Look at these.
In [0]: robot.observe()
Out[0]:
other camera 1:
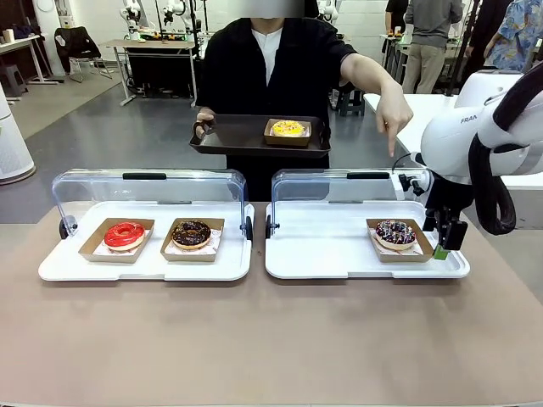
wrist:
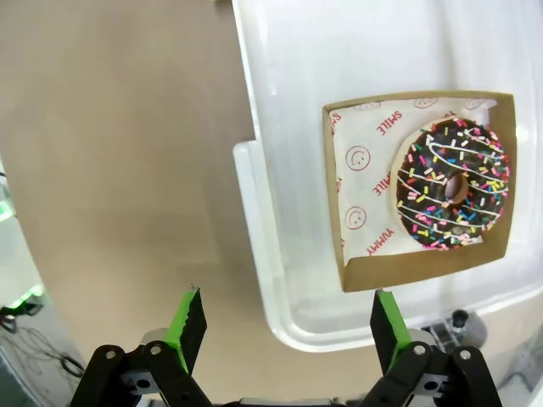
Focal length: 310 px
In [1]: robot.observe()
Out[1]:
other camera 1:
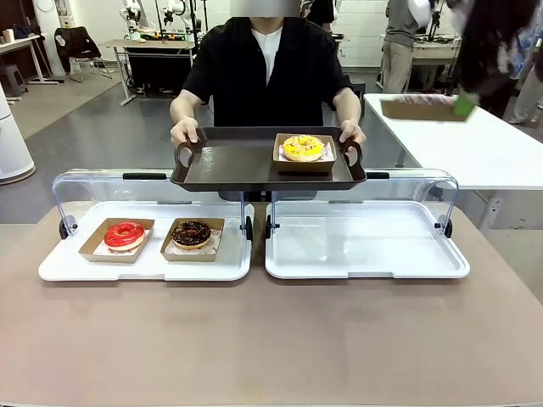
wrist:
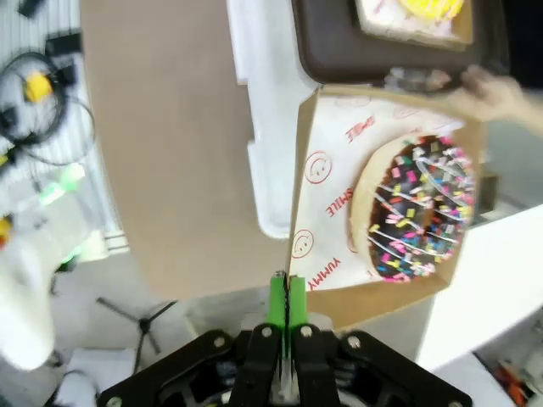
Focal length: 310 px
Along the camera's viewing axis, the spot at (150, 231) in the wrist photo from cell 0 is 24.2cm out.
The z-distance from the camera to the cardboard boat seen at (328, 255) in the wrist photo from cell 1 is 18.5cm.
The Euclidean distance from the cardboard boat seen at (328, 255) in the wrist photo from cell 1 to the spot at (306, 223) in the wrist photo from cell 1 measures 2.8cm.
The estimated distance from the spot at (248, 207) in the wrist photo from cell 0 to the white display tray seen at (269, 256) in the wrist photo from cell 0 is 3.9cm.
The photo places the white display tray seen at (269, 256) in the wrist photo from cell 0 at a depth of 21.6cm.
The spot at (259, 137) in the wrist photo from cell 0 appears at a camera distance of 18.9cm.
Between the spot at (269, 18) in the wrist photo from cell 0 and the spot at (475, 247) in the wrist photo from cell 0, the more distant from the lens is the spot at (475, 247) in the wrist photo from cell 0.
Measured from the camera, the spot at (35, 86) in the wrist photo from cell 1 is 48.1cm away.
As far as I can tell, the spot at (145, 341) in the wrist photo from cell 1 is 168.1cm from the camera.
